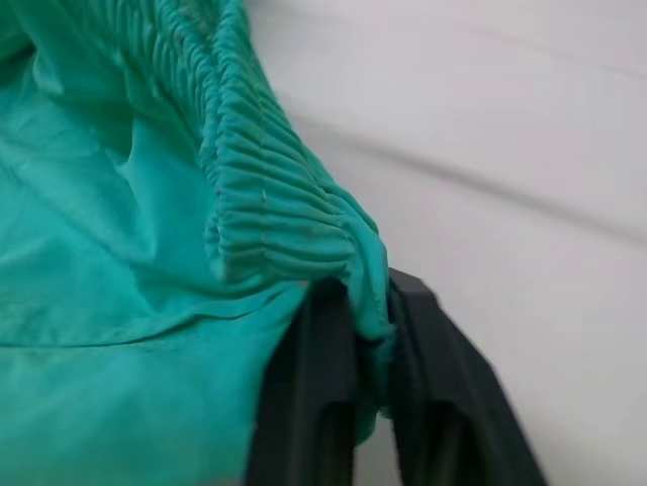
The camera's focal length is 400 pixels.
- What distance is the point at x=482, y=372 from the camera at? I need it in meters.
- 0.066 meters or so.
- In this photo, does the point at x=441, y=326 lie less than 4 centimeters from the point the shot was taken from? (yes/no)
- no
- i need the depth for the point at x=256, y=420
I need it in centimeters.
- It's 6.2 centimeters away.
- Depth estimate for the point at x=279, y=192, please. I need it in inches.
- 3.1 inches from the camera.
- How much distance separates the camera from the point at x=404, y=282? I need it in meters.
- The point at x=404, y=282 sits about 0.077 meters away.
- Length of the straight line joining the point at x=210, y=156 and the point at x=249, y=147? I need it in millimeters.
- I'd say 9 millimeters.
